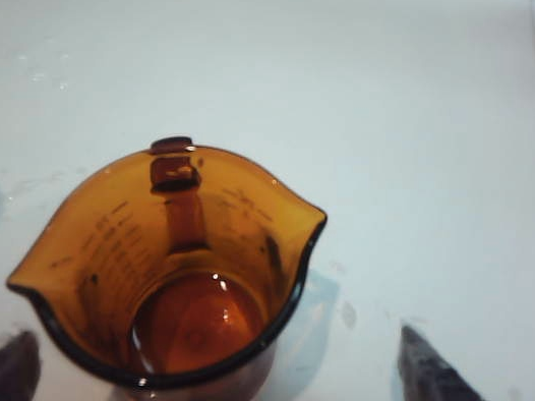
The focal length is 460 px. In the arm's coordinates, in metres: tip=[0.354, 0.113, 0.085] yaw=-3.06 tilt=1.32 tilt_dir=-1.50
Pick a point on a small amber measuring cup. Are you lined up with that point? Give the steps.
Small amber measuring cup: at (173, 259)
Spot straight below the gripper: below the picture
Error right in the picture ≈ -0.020 m
Error up in the picture ≈ 0.041 m
Picture right, in the arm's axes = (cos(yaw), sin(yaw)) = (cos(-3.06), sin(-3.06)) = (-0.997, -0.082)
Picture up, in the arm's axes = (-sin(yaw), cos(yaw)) = (0.082, -0.997)
Move = error right · picture right + error up · picture up = -0.020 · (-0.997, -0.082) + 0.041 · (0.082, -0.997) = (0.023, -0.039) m
Goal = tip + move = (0.354, 0.113) + (0.023, -0.039) = (0.377, 0.074) m
Length of the move = √(0.023² + (-0.039)²) = 0.045 m
Lined up (within 0.02 m)? 0.045 ≥ 0.02, so no
